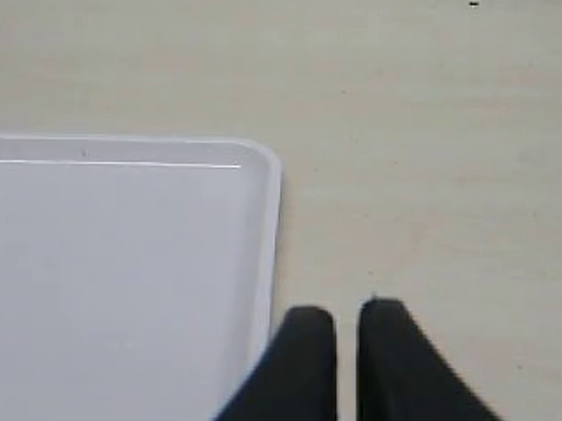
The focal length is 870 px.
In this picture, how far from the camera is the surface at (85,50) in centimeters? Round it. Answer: 63 cm
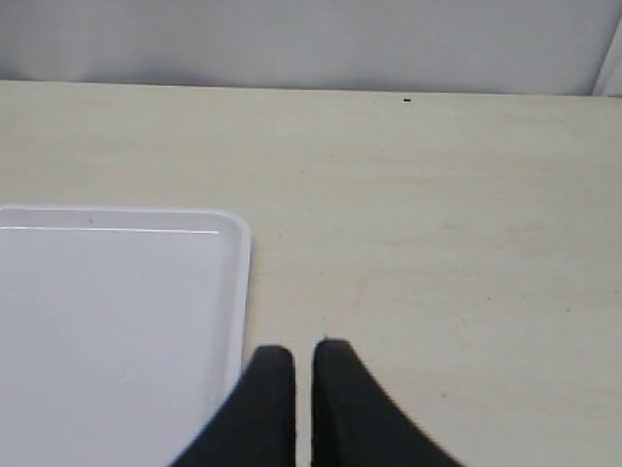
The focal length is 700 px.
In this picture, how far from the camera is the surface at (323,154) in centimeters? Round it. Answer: 60 cm
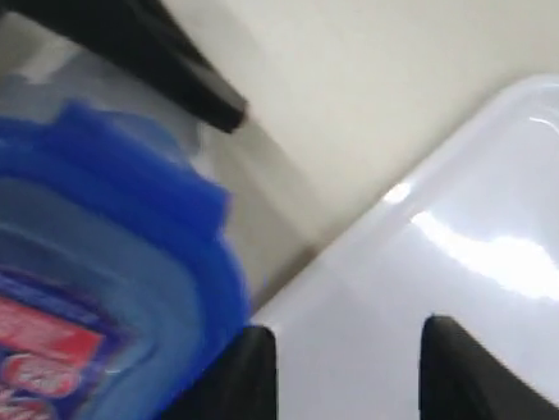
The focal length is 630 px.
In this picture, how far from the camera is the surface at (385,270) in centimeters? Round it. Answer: 29 cm
